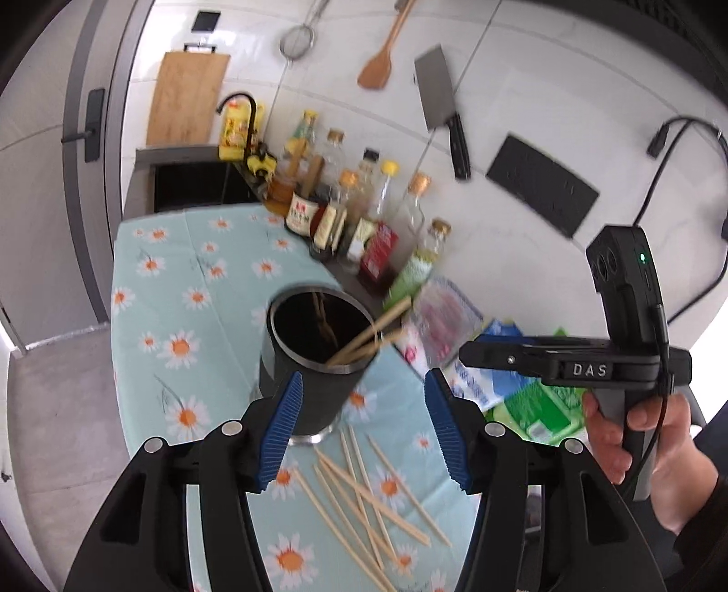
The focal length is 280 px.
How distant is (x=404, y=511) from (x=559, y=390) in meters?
0.283

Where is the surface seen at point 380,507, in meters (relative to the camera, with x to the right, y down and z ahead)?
(0.017, 0.244, 0.274)

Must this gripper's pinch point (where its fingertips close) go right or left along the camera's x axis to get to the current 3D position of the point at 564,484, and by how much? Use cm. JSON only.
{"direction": "right", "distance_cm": 5.1}

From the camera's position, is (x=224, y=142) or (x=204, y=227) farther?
(x=224, y=142)

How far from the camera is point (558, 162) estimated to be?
0.987 ft

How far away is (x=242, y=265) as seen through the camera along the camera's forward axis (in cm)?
50.0

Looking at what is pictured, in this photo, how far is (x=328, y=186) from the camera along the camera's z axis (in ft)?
1.866

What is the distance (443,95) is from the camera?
1.283ft

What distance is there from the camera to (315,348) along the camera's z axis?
0.314 m

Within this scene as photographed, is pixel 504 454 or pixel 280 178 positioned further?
pixel 280 178

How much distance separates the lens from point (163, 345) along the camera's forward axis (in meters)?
0.319

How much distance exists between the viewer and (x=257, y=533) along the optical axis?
0.681ft

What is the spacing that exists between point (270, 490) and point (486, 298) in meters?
0.433

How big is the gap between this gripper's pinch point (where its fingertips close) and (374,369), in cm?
31.6

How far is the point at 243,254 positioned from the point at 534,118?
58.2 centimetres

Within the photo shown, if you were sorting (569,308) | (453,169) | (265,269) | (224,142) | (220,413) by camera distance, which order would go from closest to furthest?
(220,413) < (569,308) < (453,169) < (265,269) < (224,142)

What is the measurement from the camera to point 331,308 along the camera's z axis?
294mm

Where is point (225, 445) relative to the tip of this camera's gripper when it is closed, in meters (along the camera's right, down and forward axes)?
(-0.040, 0.005, -0.065)

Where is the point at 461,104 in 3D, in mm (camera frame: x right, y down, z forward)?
(170, -356, 387)

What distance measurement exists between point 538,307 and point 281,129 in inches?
38.55

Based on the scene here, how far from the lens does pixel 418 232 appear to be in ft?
1.575

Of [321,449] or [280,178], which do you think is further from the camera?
[280,178]

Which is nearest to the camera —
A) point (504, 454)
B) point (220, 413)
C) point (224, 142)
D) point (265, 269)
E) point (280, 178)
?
point (504, 454)

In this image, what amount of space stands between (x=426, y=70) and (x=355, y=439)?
25.53 inches

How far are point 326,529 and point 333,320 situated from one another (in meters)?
0.242

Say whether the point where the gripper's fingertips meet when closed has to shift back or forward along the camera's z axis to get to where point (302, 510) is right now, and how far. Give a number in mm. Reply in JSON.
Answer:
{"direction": "forward", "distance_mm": 116}

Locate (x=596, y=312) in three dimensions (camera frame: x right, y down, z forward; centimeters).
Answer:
(33.8, 1.2, 31.0)
